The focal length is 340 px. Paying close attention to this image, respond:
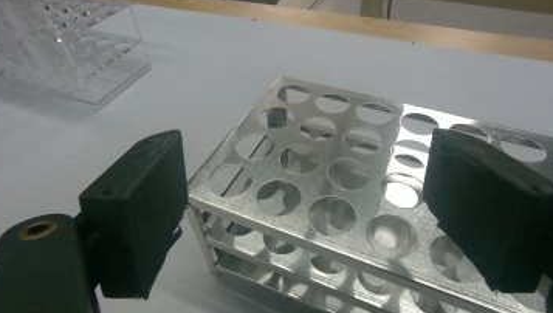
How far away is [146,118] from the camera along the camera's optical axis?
30.3 cm

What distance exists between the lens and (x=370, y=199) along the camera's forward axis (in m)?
0.14

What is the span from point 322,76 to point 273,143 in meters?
0.20

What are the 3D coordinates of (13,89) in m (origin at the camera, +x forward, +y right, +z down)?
(0.346, -0.270, -0.069)

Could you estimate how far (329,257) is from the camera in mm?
125

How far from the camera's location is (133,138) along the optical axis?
0.932ft

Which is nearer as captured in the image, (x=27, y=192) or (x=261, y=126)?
(x=261, y=126)

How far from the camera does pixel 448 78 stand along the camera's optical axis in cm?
32.6

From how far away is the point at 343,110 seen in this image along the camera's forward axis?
0.18 metres

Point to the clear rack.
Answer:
[53,53]

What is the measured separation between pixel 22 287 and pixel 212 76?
0.31 meters

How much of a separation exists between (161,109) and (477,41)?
387mm

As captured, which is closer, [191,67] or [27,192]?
[27,192]

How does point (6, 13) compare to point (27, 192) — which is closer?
point (27, 192)

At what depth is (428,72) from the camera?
336 mm

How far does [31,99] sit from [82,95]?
55 mm

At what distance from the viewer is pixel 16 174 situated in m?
0.26

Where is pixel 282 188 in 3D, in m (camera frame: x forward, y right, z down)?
(0.148, 0.003, 0.014)
